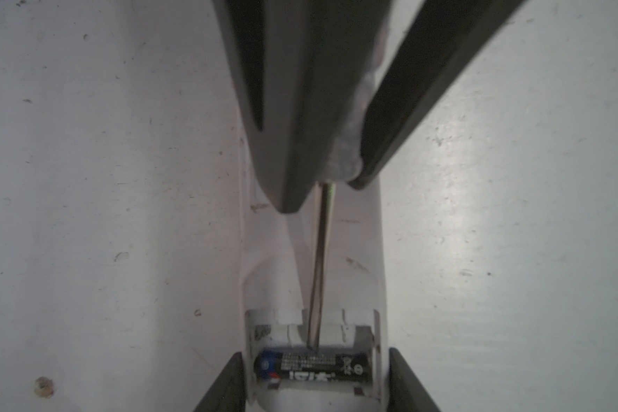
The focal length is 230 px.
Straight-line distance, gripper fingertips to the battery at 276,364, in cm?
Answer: 1.6 cm, roughly.
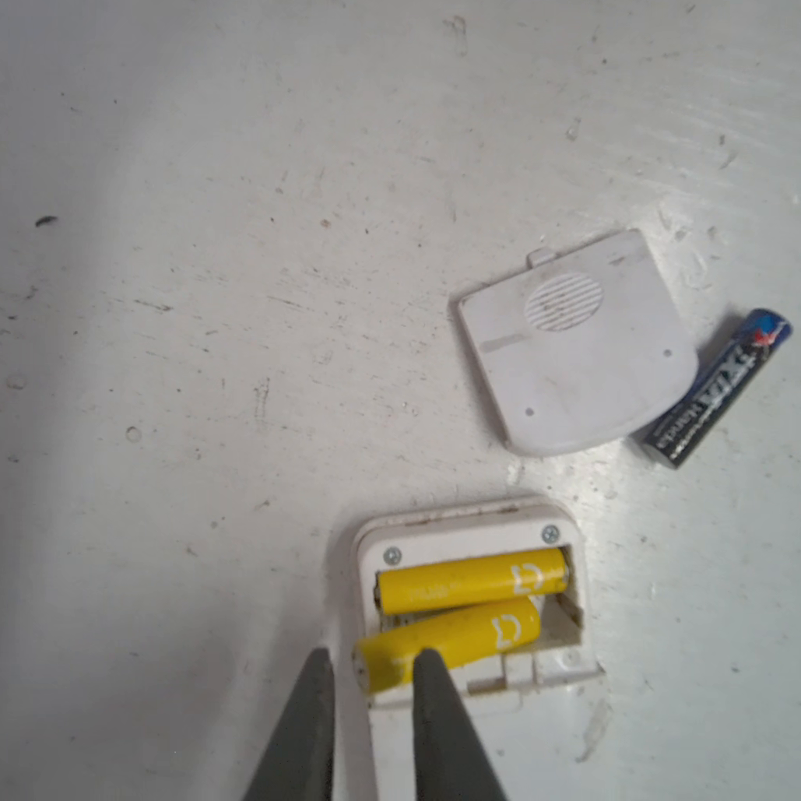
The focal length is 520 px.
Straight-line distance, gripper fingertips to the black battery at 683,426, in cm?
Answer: 9.0 cm, roughly.
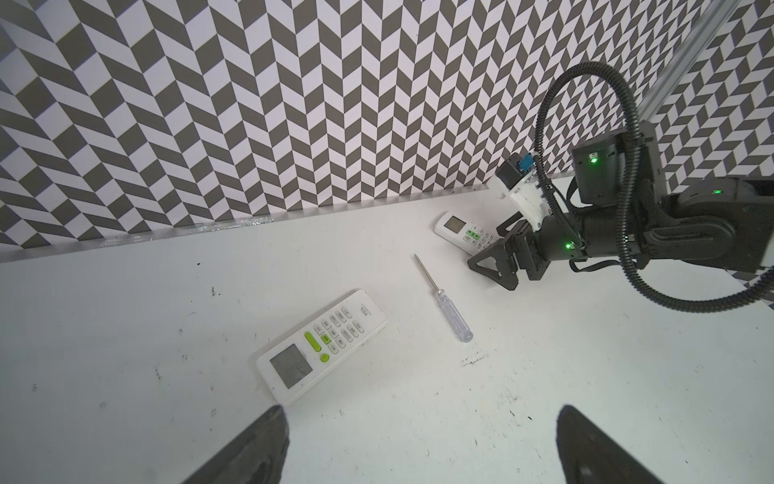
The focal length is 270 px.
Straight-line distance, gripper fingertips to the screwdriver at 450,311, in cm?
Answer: 27.3 cm, roughly.
